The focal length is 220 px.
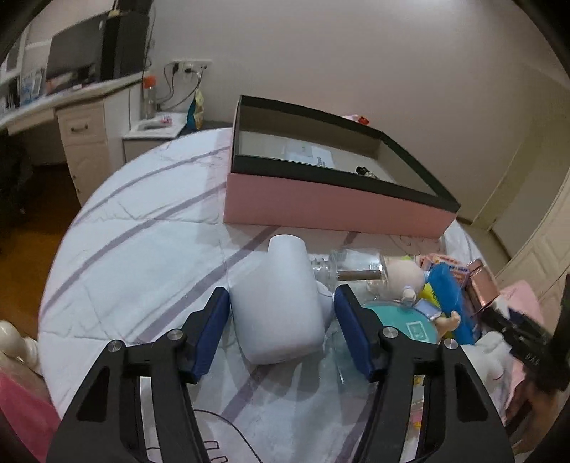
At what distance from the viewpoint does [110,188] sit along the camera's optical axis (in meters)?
0.16

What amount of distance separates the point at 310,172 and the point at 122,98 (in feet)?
3.53

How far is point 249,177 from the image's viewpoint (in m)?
0.15

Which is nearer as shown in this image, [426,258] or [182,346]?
[182,346]

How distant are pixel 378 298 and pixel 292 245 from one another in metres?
0.07

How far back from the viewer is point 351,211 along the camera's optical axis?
0.606 feet

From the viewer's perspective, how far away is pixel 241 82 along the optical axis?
40.60 inches

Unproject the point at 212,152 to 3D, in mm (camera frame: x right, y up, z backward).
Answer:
(-82, 100, -248)

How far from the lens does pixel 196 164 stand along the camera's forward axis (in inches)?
8.69

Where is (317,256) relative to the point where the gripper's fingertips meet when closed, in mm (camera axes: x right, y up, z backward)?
(30, 17, -39)

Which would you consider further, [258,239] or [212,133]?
[212,133]

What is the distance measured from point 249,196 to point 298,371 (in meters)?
0.12

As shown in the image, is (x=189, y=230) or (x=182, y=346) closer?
(x=182, y=346)

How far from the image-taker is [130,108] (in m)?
0.78

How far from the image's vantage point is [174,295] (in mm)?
116

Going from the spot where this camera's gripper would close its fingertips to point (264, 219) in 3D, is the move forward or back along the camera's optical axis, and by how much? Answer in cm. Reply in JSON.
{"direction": "forward", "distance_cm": 4.7}

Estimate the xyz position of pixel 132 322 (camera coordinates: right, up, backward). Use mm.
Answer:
(-82, -49, -95)

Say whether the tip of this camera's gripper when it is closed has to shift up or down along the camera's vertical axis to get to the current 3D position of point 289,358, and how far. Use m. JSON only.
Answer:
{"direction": "down", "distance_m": 0.022}

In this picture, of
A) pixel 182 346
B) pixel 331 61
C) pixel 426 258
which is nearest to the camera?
pixel 182 346

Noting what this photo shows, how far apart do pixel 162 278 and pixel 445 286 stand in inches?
7.59

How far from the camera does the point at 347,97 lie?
3.802ft

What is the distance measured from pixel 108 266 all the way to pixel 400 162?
0.41 metres

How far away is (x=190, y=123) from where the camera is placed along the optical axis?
99.3cm

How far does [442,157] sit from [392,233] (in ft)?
6.69

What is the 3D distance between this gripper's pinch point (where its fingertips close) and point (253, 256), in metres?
0.04

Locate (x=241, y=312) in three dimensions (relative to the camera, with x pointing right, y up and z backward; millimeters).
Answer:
(-19, -38, -103)

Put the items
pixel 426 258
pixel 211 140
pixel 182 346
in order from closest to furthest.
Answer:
pixel 182 346, pixel 426 258, pixel 211 140
